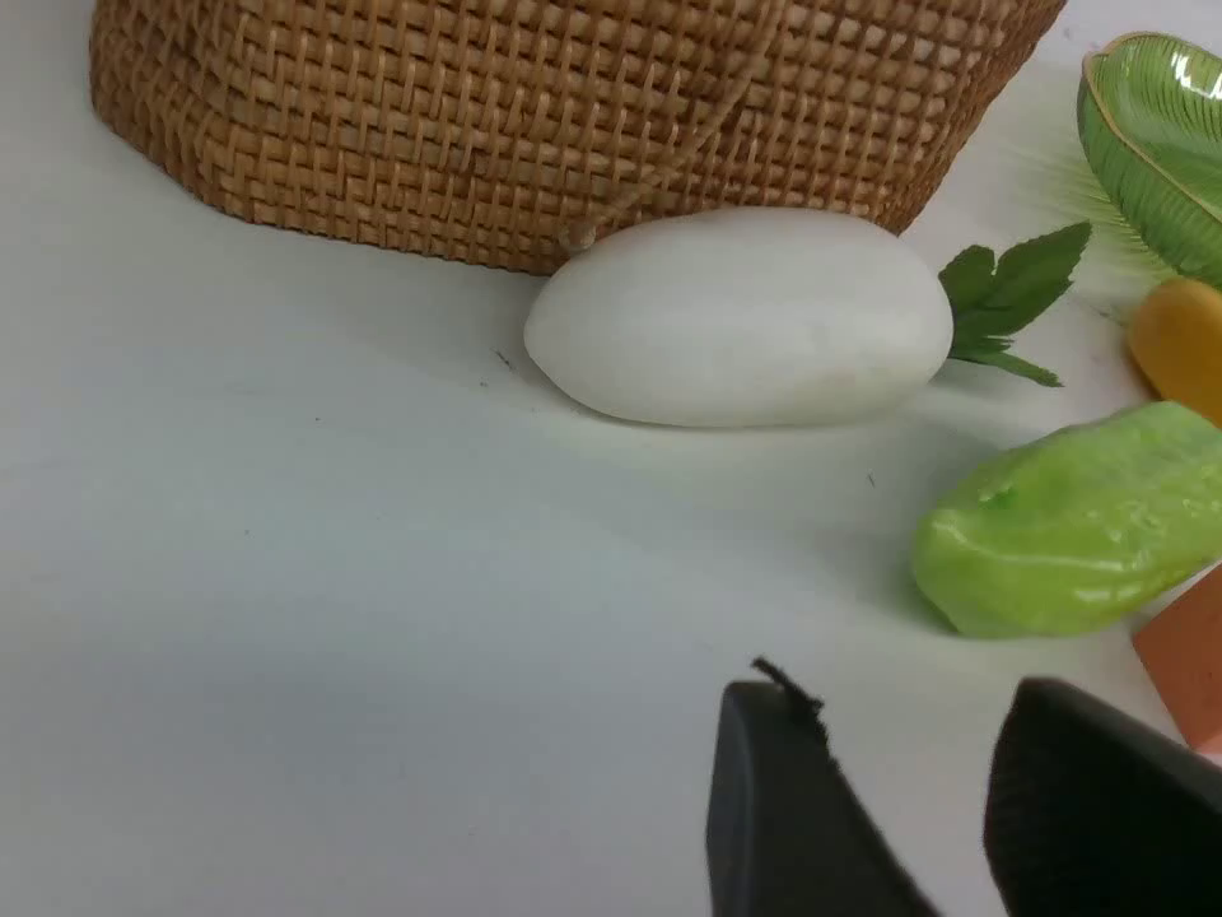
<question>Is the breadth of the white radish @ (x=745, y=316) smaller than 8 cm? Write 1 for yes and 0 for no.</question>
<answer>1</answer>
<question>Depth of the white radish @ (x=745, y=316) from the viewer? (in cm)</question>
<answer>29.1 cm</answer>
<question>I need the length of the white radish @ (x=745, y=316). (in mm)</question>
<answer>118 mm</answer>
